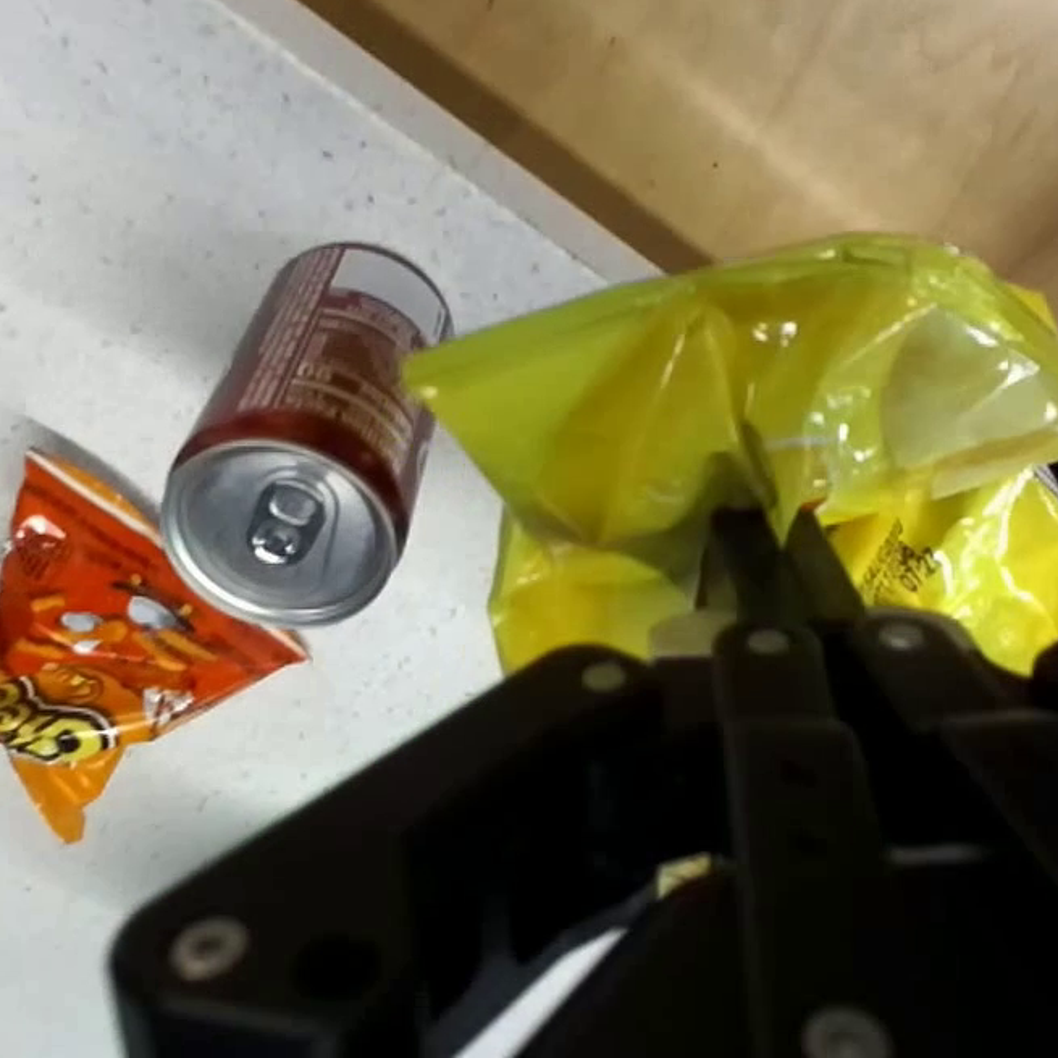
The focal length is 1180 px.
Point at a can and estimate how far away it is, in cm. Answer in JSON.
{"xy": [309, 446], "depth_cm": 25.6}
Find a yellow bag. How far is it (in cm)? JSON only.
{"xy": [768, 386], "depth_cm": 16.1}
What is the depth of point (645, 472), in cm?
16.6
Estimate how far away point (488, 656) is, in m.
0.432
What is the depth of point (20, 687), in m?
0.389
